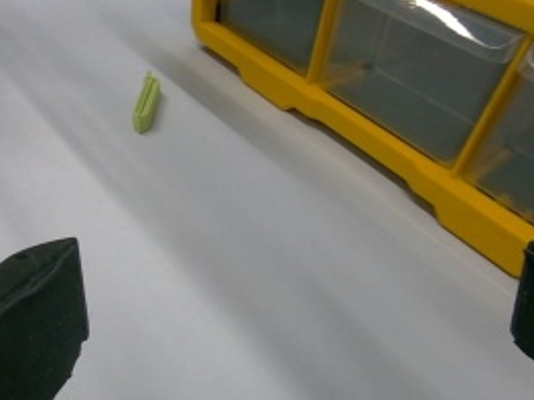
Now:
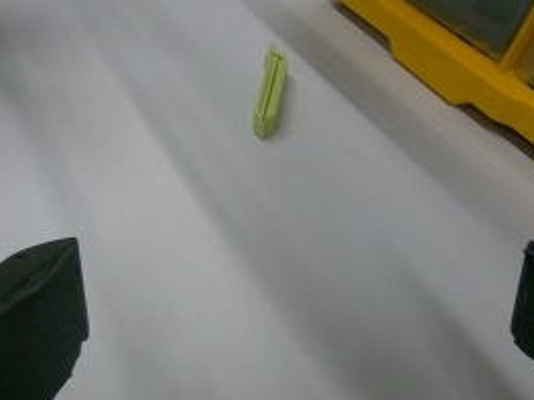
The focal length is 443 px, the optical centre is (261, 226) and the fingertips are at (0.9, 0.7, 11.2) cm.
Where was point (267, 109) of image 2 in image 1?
[142, 110]
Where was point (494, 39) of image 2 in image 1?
[303, 64]
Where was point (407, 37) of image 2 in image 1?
[250, 67]
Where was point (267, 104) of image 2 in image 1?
[142, 108]
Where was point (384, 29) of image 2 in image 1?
[236, 62]
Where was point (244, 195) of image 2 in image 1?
[132, 174]
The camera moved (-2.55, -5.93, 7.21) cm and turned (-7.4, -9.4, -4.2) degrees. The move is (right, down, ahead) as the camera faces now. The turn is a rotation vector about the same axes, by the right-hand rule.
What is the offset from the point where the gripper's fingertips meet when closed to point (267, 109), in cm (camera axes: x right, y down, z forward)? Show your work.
Same point in image 1: (142, 110)
Lens distortion: small
With the camera's turn undone = (142, 110) rotated by (7.4, 9.4, 4.2) degrees = (225, 45)
Parallax in y = 45 - 109 = -64 px
Pixels from centre = 45 - 226 = -181 px
Depth = (focal length × move down - pixels from centre × move ahead) / parallax = (443 × (-5.93) - (-181) × 7.21) / (-64) = (-2626.99 - (-1305.01)) / (-64) = -1321.98 / (-64) = 20.7 cm
Right of the camera = (x - centre x) × depth / focal length = (267 - 261) × 20.7 / 443 = 0.3 cm
Down from the camera = (y - centre y) × depth / focal length = (109 - 226) × 20.7 / 443 = -5.5 cm
Offset = (right, down, depth) - fingertips = (0.3, -5.5, 20.7) - (0.9, 0.7, 11.2) = (-0.6, -6.2, 9.5) cm
Would the fingertips close on that exact spot? no
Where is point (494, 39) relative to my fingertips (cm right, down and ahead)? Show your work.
Same point in image 1: (303, 64)
Lens distortion: small
With the camera's turn undone = (303, 64) rotated by (7.4, 9.4, 4.2) degrees = (398, -5)
Parallax in x = 398 - 494 = -96 px
Pixels from centre = 398 - 261 = 137 px
Depth = (focal length × move right - pixels from centre × move ahead) / parallax = (443 × (-2.55) - 137 × 7.21) / (-96) = (-1129.65 - 987.77) / (-96) = -2117.42 / (-96) = 22.1 cm
Right of the camera ≈ 11.8 cm
Down from the camera ≈ -9.4 cm
Offset = (right, down, depth) - fingertips = (11.8, -9.4, 22.1) - (0.9, 0.7, 11.2) = (10.9, -10.1, 10.9) cm
Would the fingertips close on that exact spot? no
